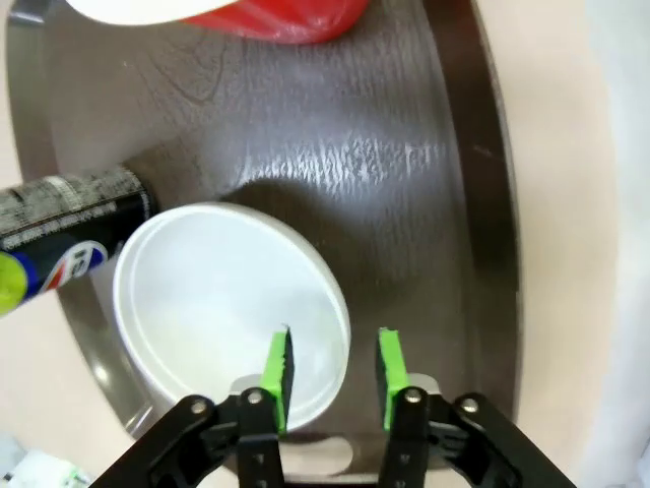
point x=601, y=199 z distance from camera (cm): 14.9
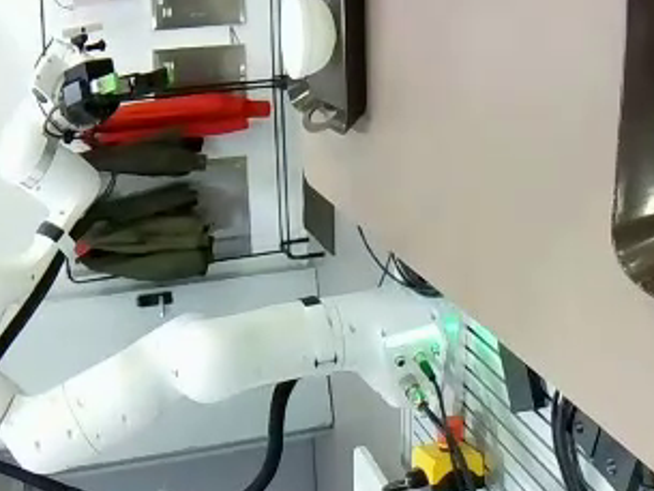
point x=333, y=311 z distance from camera (cm): 108.7
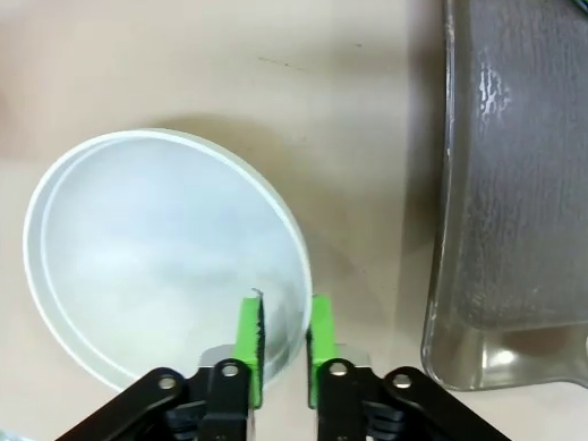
the small round white bowl at x=150, y=247 z distance from camera (cm): 17.0
